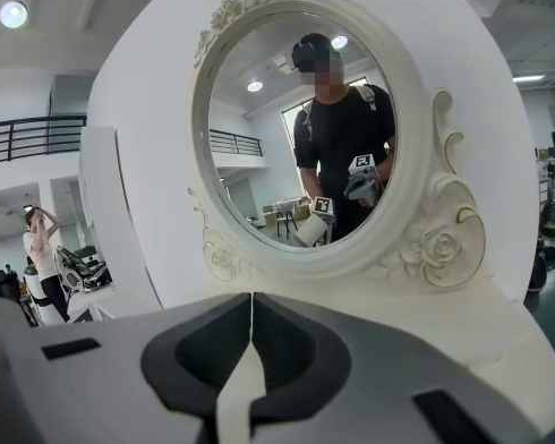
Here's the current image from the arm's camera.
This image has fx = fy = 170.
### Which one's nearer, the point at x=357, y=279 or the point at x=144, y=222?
The point at x=357, y=279

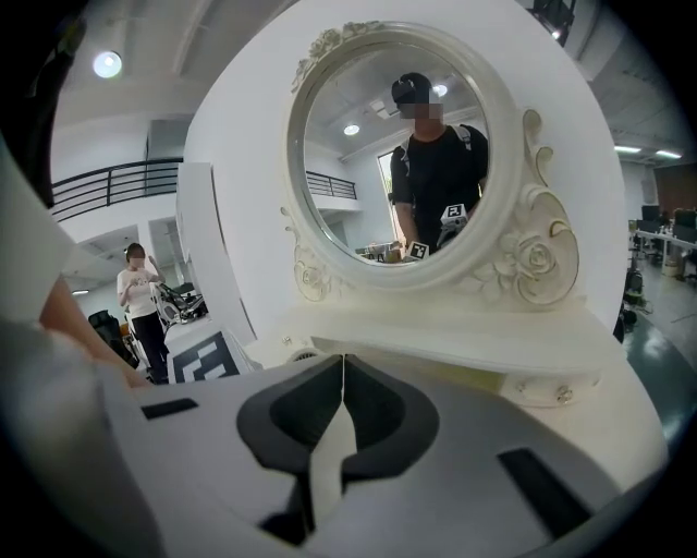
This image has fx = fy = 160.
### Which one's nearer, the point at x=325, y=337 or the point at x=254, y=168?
The point at x=325, y=337

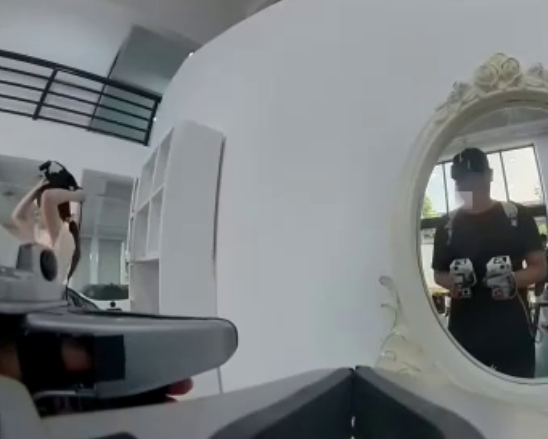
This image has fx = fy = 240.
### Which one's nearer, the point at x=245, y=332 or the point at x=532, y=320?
The point at x=532, y=320

